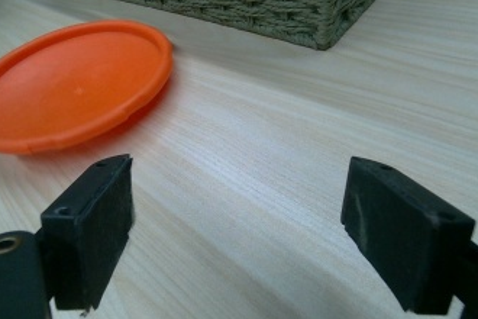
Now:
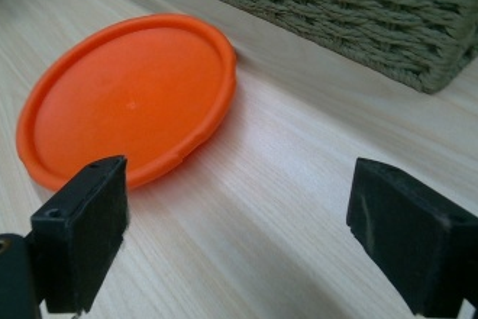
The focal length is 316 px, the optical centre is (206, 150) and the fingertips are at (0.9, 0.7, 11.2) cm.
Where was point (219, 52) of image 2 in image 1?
[158, 46]
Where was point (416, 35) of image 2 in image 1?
[301, 1]
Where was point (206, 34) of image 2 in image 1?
[145, 33]
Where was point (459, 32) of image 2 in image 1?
out of view
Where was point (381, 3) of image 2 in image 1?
out of view
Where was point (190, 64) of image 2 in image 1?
[130, 55]
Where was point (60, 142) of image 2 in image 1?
[7, 120]
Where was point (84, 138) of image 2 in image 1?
[31, 116]
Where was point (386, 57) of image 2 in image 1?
[285, 24]
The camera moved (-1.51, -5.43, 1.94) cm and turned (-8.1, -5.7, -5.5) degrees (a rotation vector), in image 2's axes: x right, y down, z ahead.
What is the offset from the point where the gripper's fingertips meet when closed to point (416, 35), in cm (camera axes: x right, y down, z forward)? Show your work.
Same point in image 1: (301, 1)
Lens distortion: small
With the camera's turn undone = (301, 1) rotated by (8.1, 5.7, 5.5) degrees = (364, -52)
Parallax in y = -52 - 35 = -87 px
Pixels from centre = -52 - 150 = -202 px
Depth = (focal length * move down - pixels from centre * move ahead) / parallax = (316 * (-5.43) - (-202) * 1.94) / (-87) = (-1715.88 - (-391.88)) / (-87) = -1324 / (-87) = 15.2 cm
Right of the camera = (x - centre x) * depth / focal length = (416 - 206) * 15.2 / 316 = 10.1 cm
Down from the camera = (y - centre y) * depth / focal length = (35 - 150) * 15.2 / 316 = -5.5 cm
From the fingertips = (right, down, depth) - fingertips = (10.1, -5.5, 15.2) - (0.9, 0.7, 11.2) = (9.2, -6.2, 4.0) cm
Between the fingers? no
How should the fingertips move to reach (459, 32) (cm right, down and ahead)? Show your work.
Same point in image 1: out of view, so can't triangulate
Depth: about 13.4 cm
Right of the camera: about 10.9 cm
Down from the camera: about -5.1 cm
From the fingertips = (right, down, depth) - fingertips = (10.9, -5.1, 13.4) - (0.9, 0.7, 11.2) = (10.0, -5.8, 2.2) cm
Between the fingers? no
